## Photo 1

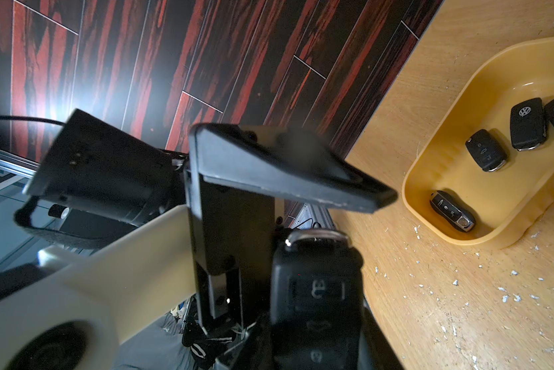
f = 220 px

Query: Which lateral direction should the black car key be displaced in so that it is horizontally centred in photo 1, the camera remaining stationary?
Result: Left.
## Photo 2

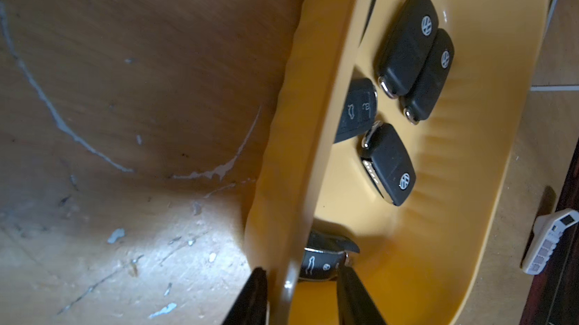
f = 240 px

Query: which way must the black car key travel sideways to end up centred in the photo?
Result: Left.
